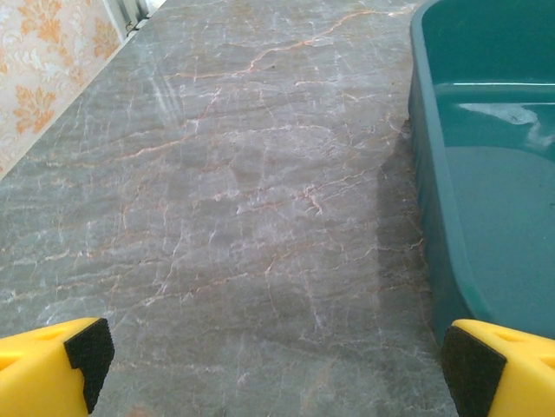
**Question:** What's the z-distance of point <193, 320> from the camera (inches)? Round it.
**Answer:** It's about 7 in away.

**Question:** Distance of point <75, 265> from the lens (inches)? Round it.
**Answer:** Maybe 8 in.

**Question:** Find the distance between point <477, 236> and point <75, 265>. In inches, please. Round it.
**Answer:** It's about 9 in.

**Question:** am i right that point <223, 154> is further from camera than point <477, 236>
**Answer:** yep

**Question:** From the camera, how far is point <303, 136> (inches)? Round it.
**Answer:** Approximately 9 in.

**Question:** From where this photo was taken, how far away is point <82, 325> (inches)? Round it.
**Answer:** The camera is 3 in from point <82, 325>.

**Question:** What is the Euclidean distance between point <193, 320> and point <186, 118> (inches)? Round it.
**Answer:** It's about 6 in.

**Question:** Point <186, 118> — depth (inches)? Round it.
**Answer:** 11 in or so.

